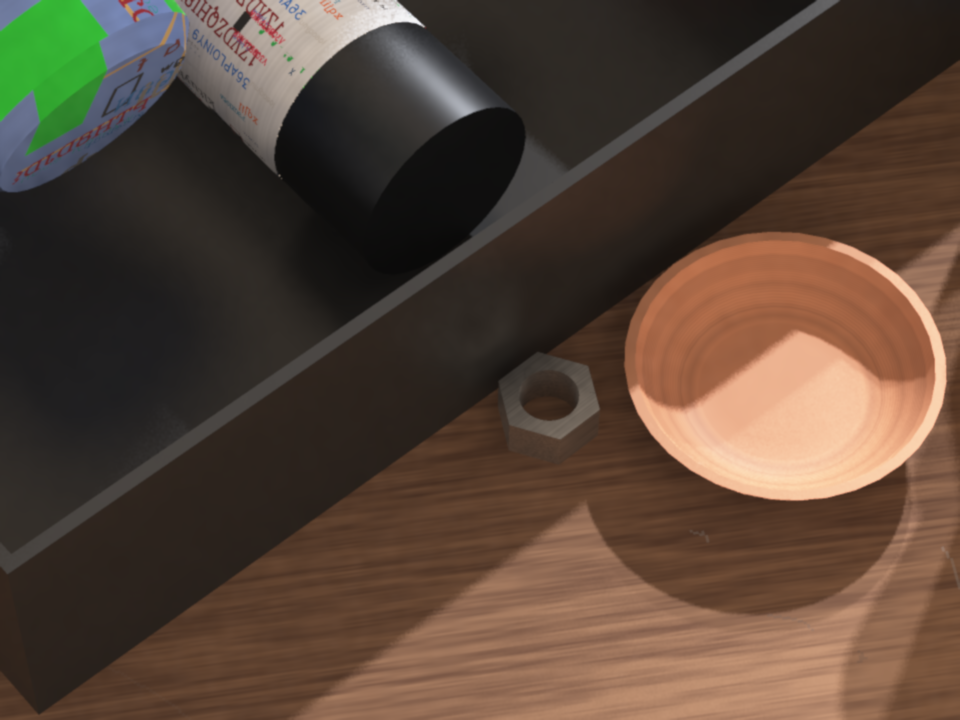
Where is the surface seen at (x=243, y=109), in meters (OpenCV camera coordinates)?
(-0.067, -0.071, 0.942)

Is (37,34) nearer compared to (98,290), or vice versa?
(37,34)

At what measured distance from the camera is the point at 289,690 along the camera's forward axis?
885 millimetres

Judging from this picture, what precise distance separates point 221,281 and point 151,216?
3.1cm

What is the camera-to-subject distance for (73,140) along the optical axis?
91.0 centimetres

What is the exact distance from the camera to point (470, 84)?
92.7 cm

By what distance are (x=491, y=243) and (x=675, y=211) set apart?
8.4 cm

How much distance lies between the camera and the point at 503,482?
922 mm

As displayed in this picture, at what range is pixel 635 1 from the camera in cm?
101.4

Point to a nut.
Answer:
(548, 383)

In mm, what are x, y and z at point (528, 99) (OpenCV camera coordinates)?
(15, -78, 993)

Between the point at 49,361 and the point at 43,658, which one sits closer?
the point at 43,658

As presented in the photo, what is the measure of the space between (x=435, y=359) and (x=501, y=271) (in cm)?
3.1

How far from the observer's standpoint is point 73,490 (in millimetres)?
916

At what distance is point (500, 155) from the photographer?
94.4 cm

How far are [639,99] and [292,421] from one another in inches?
7.28

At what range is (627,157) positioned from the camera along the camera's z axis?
89.7cm

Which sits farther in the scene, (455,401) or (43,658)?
(455,401)
